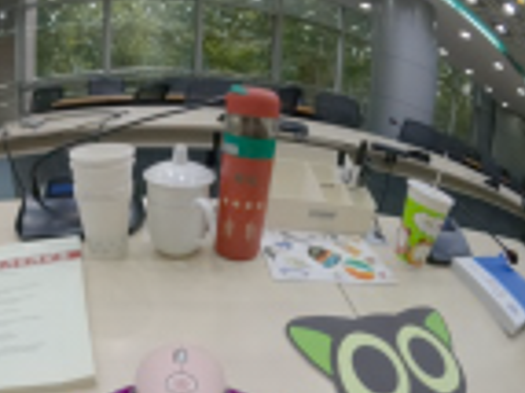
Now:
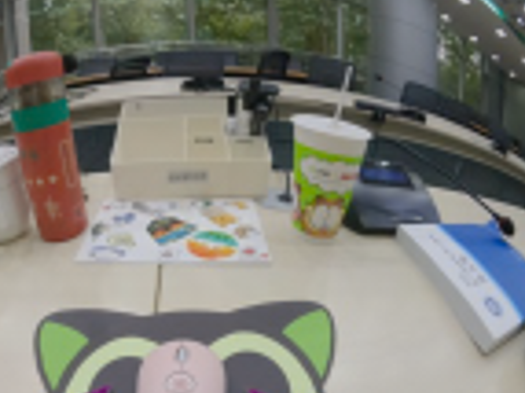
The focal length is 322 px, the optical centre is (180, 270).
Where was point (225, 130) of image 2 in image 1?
[342, 179]
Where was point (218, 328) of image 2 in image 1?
[396, 324]
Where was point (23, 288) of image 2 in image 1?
[241, 300]
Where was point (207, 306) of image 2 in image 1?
[383, 311]
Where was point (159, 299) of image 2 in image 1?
[354, 307]
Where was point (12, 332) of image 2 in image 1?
[262, 338]
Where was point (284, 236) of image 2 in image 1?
[395, 265]
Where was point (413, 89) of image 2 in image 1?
[411, 126]
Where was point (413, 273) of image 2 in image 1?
[466, 290]
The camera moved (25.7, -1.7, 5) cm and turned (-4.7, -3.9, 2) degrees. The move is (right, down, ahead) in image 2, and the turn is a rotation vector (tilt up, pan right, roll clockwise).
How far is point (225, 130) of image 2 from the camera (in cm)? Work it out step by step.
Same point in image 1: (342, 179)
Lens distortion: too large to triangulate
Estimated depth ≈ 44.1 cm
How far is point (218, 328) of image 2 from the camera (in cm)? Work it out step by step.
Same point in image 1: (396, 324)
Lens distortion: too large to triangulate
Estimated depth ≈ 25.8 cm
